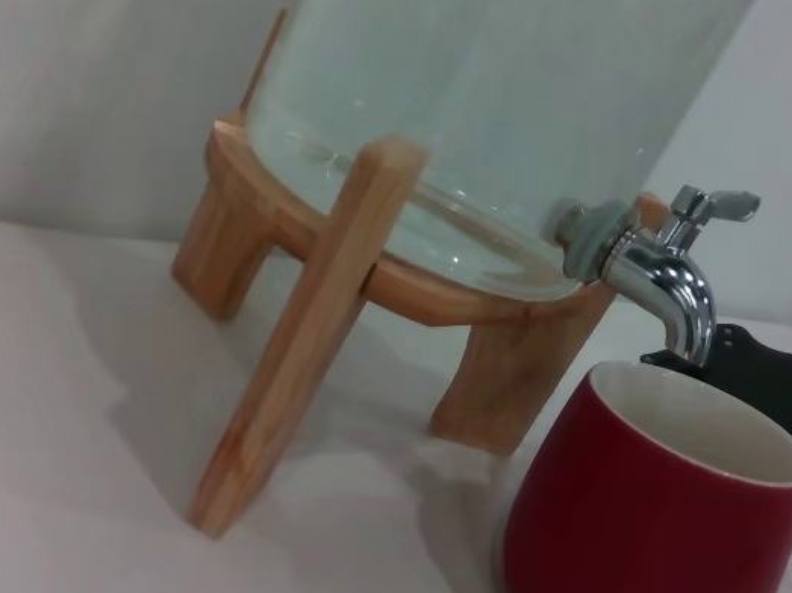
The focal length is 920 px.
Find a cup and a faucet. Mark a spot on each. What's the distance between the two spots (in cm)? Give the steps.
Cup: pixel (636, 513), depth ≈ 26.5 cm
Faucet: pixel (659, 273), depth ≈ 29.3 cm
Offset across the image ≈ 7.0 cm
Depth offset = 29.3 − 26.5 = 2.8 cm
Straight-line distance = √(offset across the image² + depth offset²) = √(7.0² + 2.8²) = 7.5 cm
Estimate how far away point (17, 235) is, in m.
0.39
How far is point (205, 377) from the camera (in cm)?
36.1
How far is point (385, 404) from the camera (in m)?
0.41
